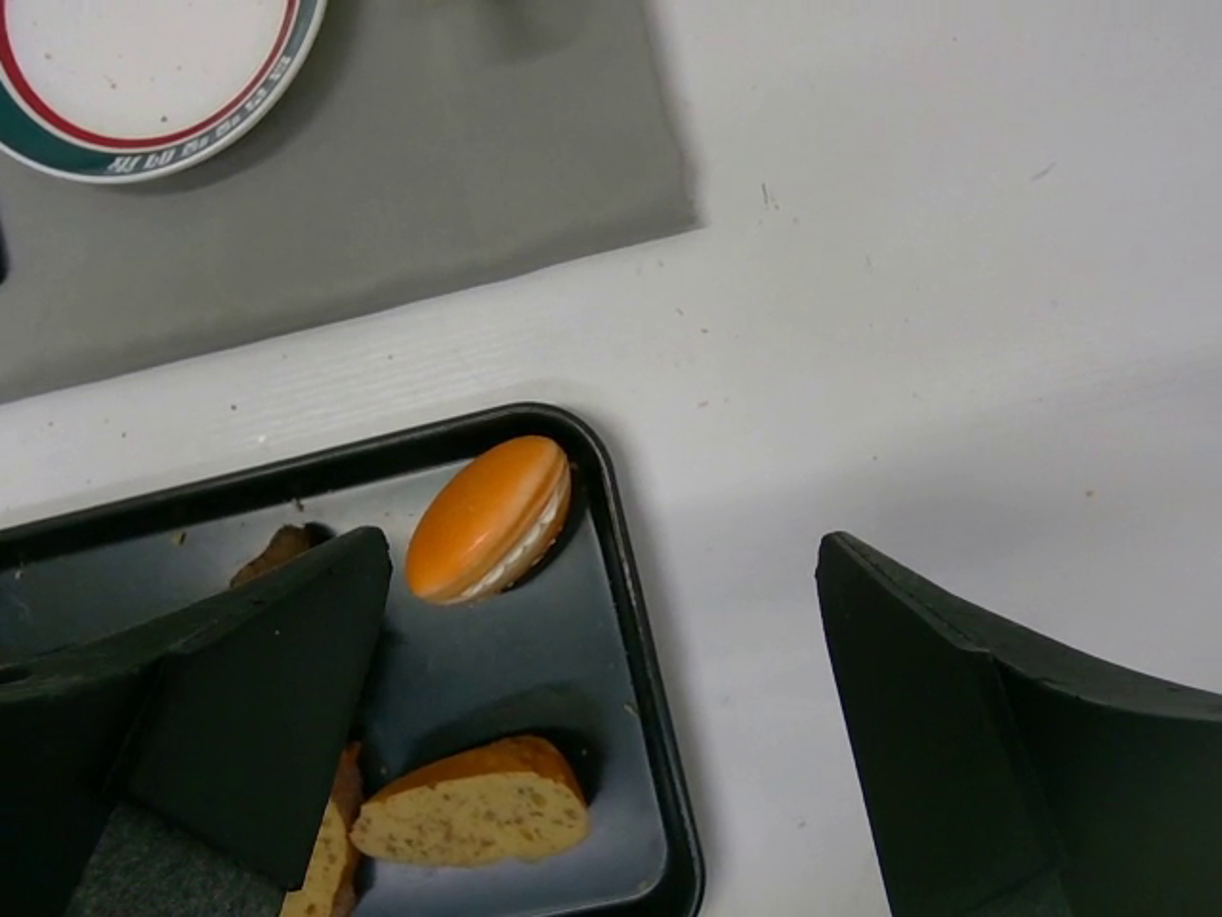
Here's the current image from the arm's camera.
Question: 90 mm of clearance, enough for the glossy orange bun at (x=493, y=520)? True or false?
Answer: true

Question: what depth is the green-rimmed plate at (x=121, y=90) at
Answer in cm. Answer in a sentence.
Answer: The z-distance from the camera to the green-rimmed plate at (x=121, y=90) is 35.9 cm.

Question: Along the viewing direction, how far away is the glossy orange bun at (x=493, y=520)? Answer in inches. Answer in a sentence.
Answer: From the lens, the glossy orange bun at (x=493, y=520) is about 11.5 in away.

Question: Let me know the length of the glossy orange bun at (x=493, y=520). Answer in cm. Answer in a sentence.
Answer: A ruler laid along the glossy orange bun at (x=493, y=520) would read about 8.2 cm.

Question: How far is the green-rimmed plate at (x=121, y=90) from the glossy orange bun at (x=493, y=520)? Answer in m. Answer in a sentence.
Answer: From the green-rimmed plate at (x=121, y=90) to the glossy orange bun at (x=493, y=520) it is 0.287 m.

